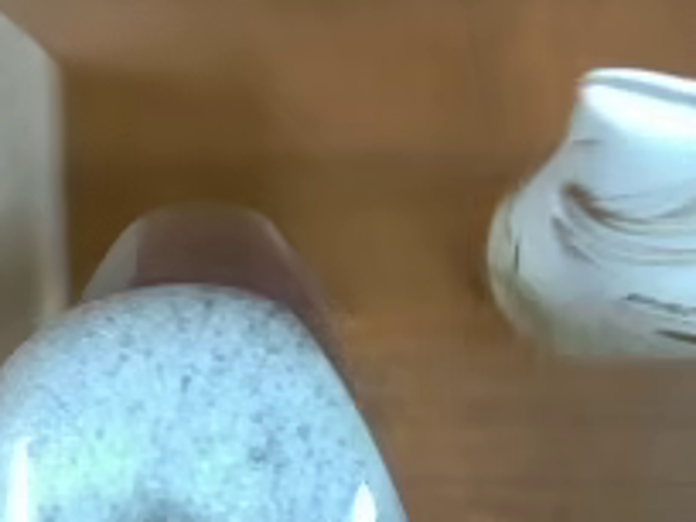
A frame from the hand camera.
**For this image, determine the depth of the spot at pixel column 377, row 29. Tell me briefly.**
About 32.7 centimetres from the camera.

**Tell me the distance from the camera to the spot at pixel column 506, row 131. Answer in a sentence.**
The camera is 32.5 centimetres from the spot at pixel column 506, row 131.

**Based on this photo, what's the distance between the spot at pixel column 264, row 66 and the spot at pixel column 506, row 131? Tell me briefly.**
Somewhere around 7.3 centimetres.

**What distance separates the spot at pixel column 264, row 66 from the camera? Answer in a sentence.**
The depth is 32.7 centimetres.

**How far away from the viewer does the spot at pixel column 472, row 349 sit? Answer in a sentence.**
The spot at pixel column 472, row 349 sits about 32.1 centimetres away.

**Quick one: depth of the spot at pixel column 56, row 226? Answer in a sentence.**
The camera is 31.4 centimetres from the spot at pixel column 56, row 226.

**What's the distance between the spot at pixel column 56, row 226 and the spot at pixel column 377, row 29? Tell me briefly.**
Somewhere around 11.0 centimetres.

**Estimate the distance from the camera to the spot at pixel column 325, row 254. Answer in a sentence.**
That's 32.3 centimetres.

